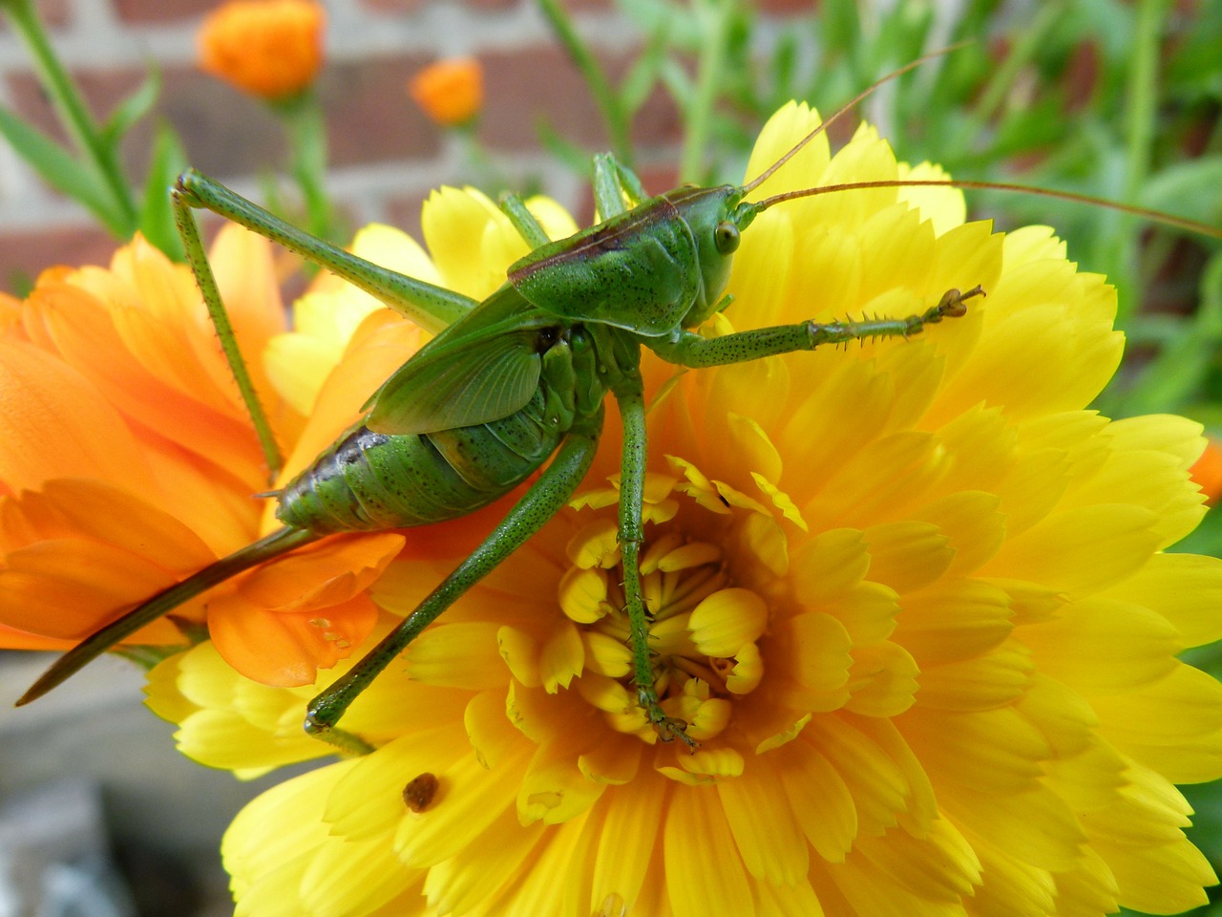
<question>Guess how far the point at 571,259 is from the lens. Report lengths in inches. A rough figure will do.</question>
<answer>Its depth is about 2in.</answer>
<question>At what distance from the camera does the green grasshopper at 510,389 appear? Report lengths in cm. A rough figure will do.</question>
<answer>Roughly 6cm from the viewpoint.</answer>
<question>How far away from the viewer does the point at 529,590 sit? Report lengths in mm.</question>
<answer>About 58mm.</answer>
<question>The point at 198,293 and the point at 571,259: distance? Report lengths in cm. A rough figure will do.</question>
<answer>My estimate is 2cm.</answer>
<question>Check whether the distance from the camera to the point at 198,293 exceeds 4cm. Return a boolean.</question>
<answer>True</answer>
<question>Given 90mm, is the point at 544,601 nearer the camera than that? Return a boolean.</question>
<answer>True</answer>
